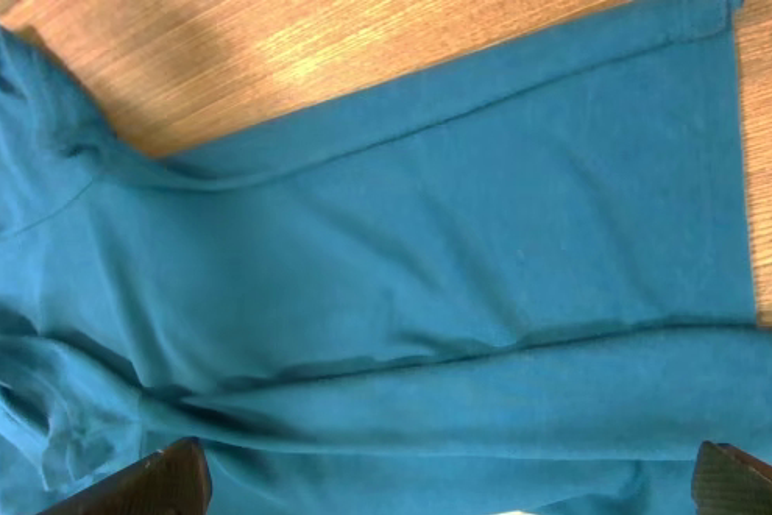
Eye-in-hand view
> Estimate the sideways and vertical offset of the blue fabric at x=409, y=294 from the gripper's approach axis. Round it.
It's 4 centimeters to the left and 8 centimeters down in the gripper's frame.
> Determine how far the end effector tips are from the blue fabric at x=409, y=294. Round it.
Something like 25 centimeters.
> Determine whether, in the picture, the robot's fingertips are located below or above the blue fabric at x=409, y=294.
In the picture, the robot's fingertips are below the blue fabric at x=409, y=294.
